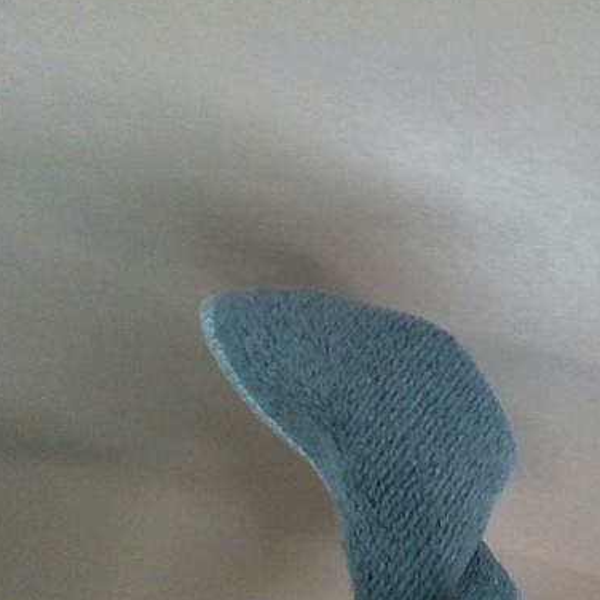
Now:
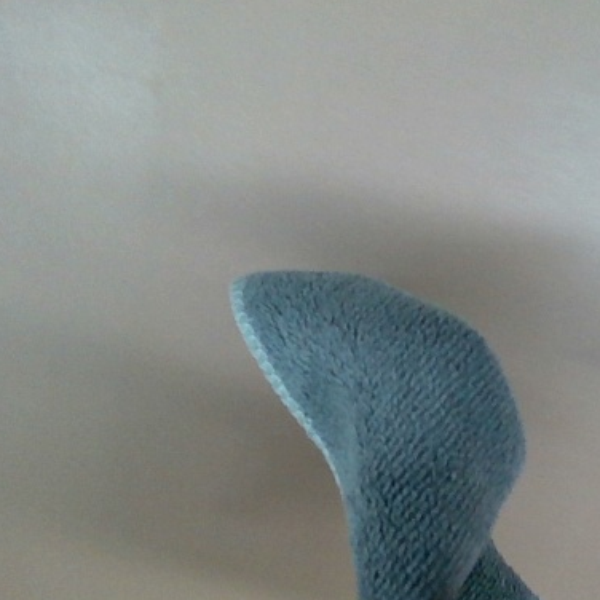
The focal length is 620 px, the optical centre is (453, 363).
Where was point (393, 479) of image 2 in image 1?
moved
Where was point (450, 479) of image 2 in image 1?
moved
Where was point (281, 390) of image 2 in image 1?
moved
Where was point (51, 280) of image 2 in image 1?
out of view
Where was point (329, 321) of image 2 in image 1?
moved
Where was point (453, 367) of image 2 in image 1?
moved
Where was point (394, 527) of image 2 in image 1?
moved
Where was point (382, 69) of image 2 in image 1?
[103, 19]
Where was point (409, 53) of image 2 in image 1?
[147, 5]
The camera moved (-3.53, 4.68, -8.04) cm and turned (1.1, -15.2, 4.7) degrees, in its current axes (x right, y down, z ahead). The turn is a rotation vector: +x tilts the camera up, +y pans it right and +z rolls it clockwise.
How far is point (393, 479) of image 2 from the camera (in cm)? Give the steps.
In image 1: it moved, so can't triangulate
Depth by eye: about 13.2 cm
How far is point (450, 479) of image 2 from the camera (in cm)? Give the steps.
In image 1: it moved, so can't triangulate
Depth by eye: about 13.5 cm
